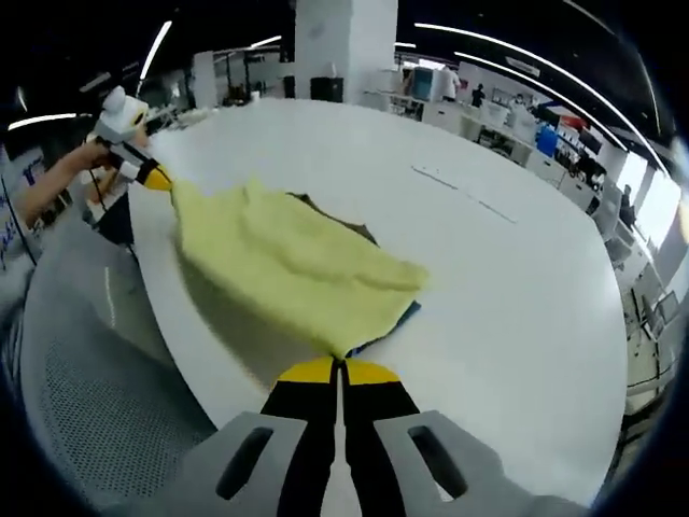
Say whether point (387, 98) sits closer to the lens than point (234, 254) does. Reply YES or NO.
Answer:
NO
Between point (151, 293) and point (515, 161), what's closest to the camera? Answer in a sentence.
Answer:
Point (151, 293) and point (515, 161) differ in depth, and the closer of them is point (151, 293).
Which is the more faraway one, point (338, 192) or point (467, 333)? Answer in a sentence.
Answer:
Comparing point (467, 333) and point (338, 192), the more distant object is point (338, 192).
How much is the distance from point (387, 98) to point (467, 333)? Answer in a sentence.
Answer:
The distance from point (387, 98) to point (467, 333) is 353.5 centimeters.
